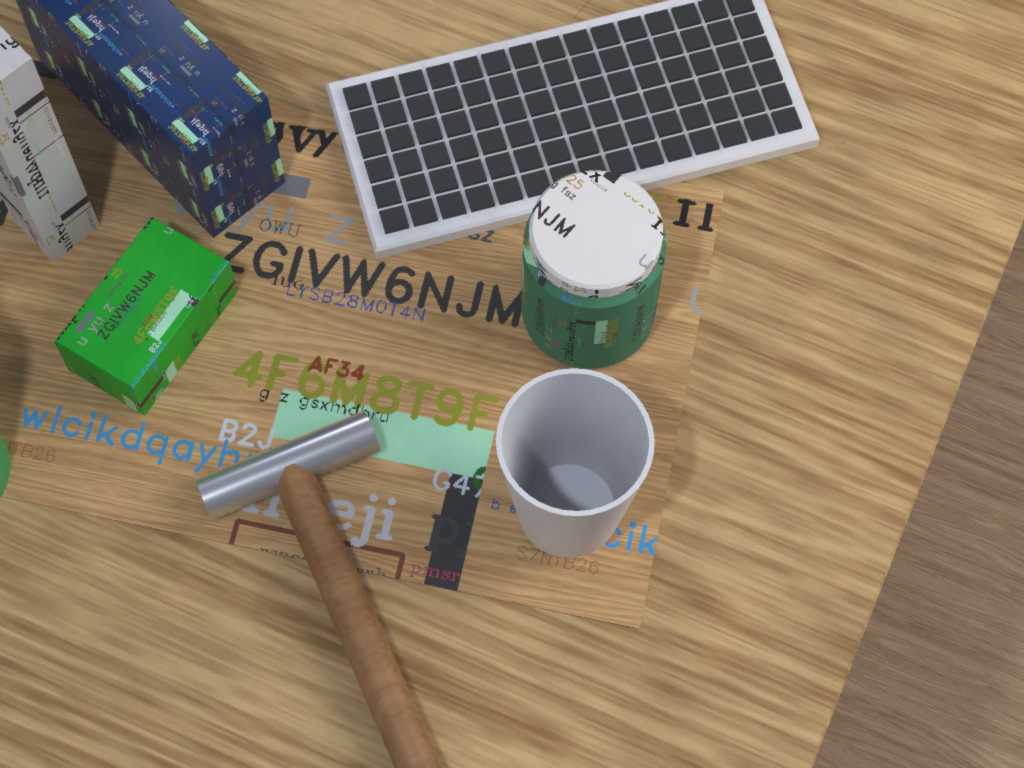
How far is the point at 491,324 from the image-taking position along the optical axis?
123.7 cm

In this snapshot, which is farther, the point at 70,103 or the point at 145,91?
the point at 70,103

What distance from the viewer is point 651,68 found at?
4.238 ft

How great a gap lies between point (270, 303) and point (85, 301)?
0.12 m

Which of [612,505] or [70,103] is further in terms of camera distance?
[70,103]

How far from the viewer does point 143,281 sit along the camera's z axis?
47.16 inches

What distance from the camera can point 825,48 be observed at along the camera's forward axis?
1320 millimetres

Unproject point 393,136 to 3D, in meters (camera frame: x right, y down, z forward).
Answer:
(-0.077, -0.161, 1.270)

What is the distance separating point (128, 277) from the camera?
1199 mm

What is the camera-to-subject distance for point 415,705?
114.2cm

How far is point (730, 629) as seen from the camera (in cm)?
116.1

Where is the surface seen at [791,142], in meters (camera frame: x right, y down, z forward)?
(0.183, -0.158, 1.274)

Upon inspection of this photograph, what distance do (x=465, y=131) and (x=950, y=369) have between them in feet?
1.14

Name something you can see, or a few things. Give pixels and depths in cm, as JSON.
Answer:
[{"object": "keyboard", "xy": [566, 116], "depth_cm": 127.7}, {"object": "hammer", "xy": [331, 565], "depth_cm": 114.7}]

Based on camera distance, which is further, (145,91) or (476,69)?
(476,69)

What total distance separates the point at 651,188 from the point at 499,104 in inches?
4.50

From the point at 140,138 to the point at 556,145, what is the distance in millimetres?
266

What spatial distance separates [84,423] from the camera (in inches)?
47.58
